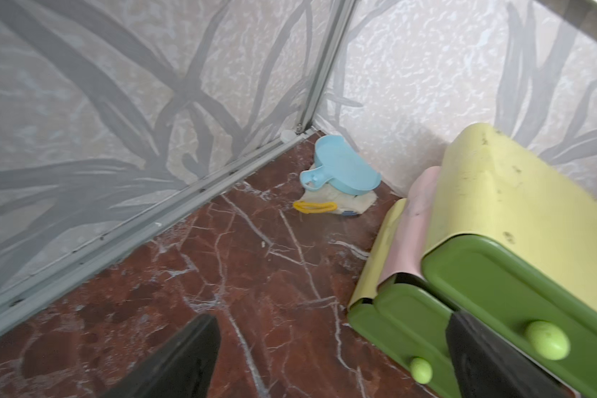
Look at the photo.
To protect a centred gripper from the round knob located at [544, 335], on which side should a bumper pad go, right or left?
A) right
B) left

A) right

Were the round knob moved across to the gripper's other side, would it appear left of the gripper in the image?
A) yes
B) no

A) yes

